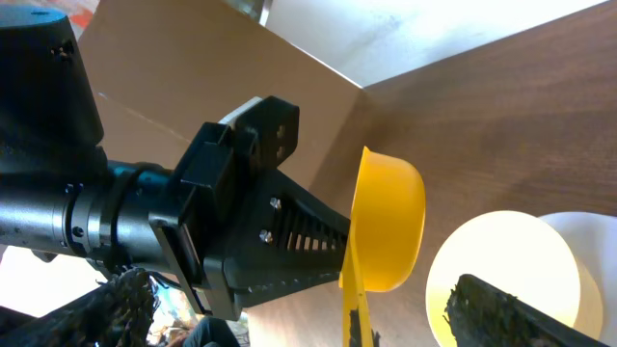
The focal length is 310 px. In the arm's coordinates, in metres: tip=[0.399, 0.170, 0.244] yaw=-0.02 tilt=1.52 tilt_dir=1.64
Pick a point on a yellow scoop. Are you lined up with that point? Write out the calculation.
Yellow scoop: pixel (388, 207)
Spot straight below the gripper: below the image
Gap right in the image ≈ 0.017 m
Gap up in the image ≈ 0.043 m
Image right, in the arm's axes = (cos(yaw), sin(yaw)) = (cos(-0.02), sin(-0.02)) = (1.000, -0.020)
Image up, in the arm's axes = (-sin(yaw), cos(yaw)) = (0.020, 1.000)
Move = gap right · image right + gap up · image up = 0.017 · (1.000, -0.020) + 0.043 · (0.020, 1.000) = (0.018, 0.043) m
Target = tip + move = (0.399, 0.170) + (0.018, 0.043) = (0.417, 0.213) m
Length of the move = √(0.018² + 0.043²) = 0.047 m
Lined up (within 0.02 m)? 0.047 ≥ 0.02, so no
